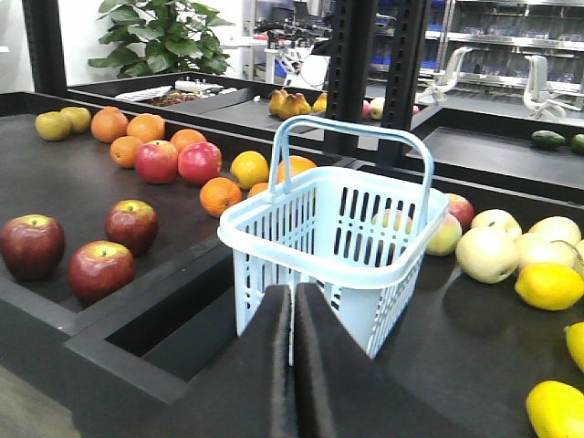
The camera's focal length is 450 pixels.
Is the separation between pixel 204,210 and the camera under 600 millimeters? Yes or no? no
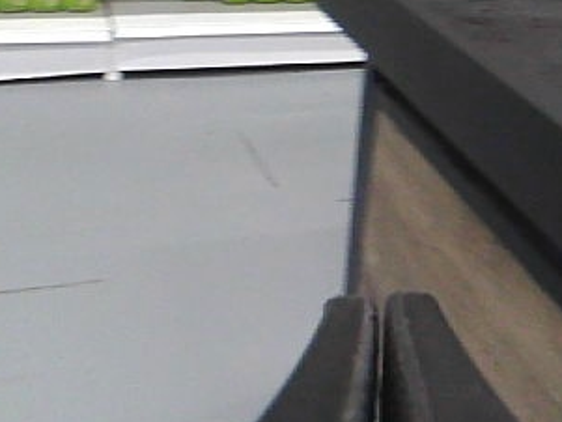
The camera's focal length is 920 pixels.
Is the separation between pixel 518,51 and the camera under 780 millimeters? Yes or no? no
